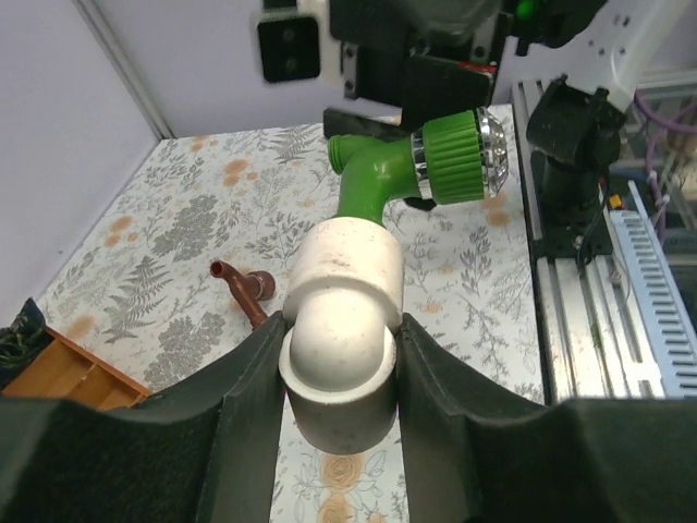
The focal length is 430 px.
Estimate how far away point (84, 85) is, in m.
0.755
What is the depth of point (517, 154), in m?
0.625
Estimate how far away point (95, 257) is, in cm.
67.9
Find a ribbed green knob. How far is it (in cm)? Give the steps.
Position in the image: (451, 136)
Edges: (447, 116), (460, 202)
Apparent size = sqrt((460 - 447)^2 + (202 - 116)^2) = 87 px
Physical size: about 3.5 cm
Distance from the camera = focal length * physical size / apparent size = 430 * 3.5 / 87 = 17.3 cm
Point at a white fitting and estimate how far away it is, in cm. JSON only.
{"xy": [342, 305], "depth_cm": 11.3}
